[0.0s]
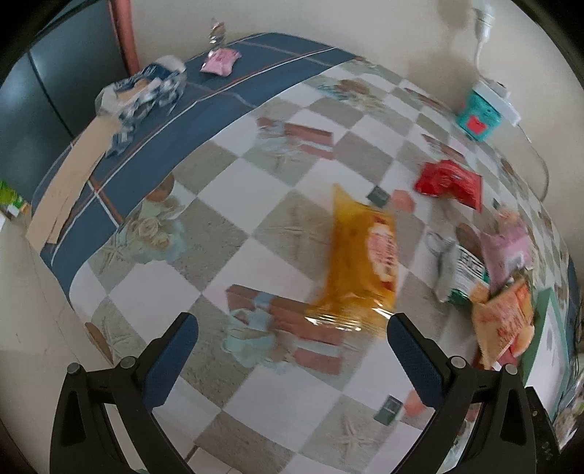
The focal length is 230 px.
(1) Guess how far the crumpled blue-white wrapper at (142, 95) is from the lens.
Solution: 6.9 inches.
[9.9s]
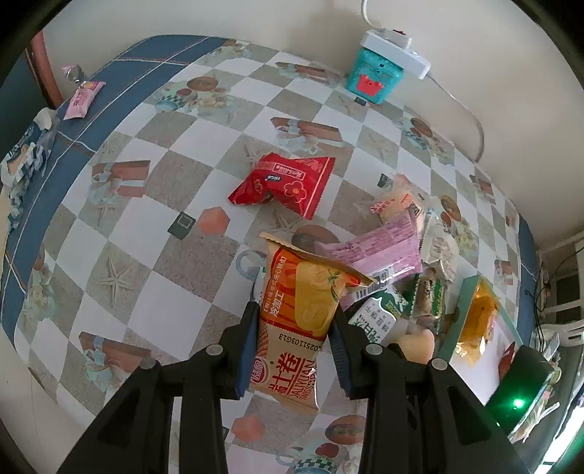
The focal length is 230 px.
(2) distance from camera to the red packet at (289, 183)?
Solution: 7.2 inches.
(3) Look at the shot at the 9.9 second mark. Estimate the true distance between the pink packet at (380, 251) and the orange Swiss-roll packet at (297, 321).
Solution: 3.9 inches.
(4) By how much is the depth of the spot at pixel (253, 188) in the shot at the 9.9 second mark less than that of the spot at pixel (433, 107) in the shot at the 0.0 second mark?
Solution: 5.0 inches.
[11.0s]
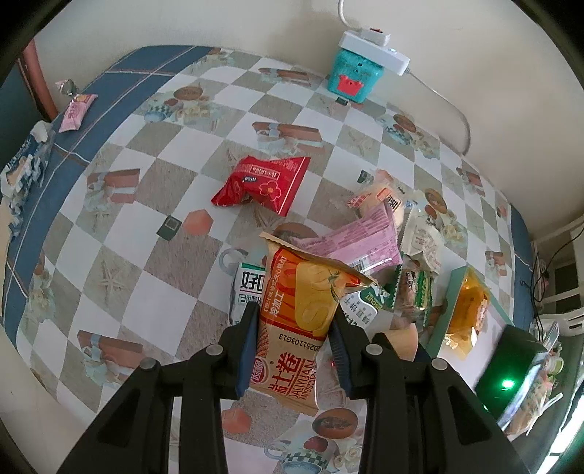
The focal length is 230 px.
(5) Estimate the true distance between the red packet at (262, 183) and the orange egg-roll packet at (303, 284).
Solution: 4.8 inches.
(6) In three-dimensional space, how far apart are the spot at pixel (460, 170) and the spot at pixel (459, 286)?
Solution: 10.9 inches.
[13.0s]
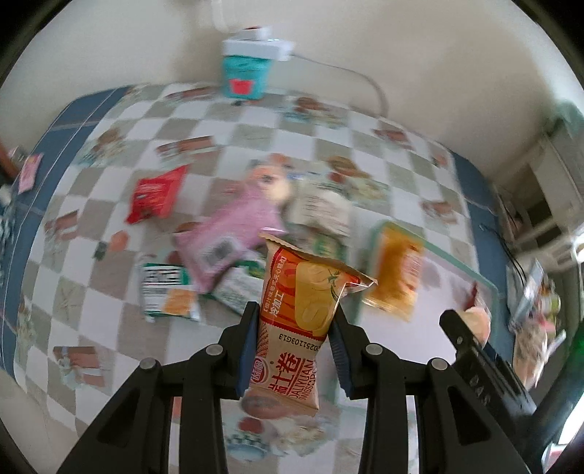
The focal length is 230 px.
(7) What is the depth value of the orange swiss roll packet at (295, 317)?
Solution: 3.9 inches.
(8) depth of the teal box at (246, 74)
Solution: 11.8 inches.
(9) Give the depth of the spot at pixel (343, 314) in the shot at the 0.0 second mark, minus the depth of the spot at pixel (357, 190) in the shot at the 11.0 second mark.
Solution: -5.0 inches.
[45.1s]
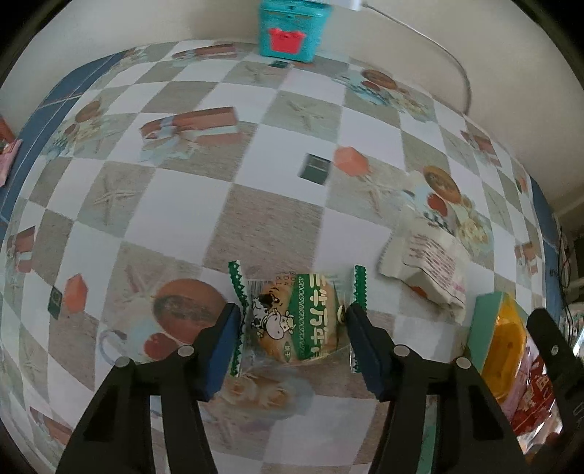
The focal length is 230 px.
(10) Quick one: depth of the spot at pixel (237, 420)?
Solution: 4.2 inches.
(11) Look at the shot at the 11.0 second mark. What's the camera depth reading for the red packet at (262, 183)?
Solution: 7.6 inches.
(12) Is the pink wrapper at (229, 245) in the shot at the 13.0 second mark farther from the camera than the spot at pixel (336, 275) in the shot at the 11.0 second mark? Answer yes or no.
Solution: Yes.
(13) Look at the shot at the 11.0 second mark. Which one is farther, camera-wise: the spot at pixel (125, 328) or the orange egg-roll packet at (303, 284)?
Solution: The spot at pixel (125, 328).
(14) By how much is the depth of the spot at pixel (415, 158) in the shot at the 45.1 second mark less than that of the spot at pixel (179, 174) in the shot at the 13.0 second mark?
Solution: 1.7 inches.
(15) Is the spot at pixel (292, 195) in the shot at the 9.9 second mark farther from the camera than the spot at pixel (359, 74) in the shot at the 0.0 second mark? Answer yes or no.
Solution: No.
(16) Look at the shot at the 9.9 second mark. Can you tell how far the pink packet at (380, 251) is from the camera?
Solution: 6.6 inches.
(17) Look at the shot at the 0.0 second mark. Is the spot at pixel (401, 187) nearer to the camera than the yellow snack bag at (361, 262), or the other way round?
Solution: The yellow snack bag at (361, 262).
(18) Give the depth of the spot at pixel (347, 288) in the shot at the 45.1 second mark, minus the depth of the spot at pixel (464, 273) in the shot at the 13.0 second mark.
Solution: -6.1 inches.
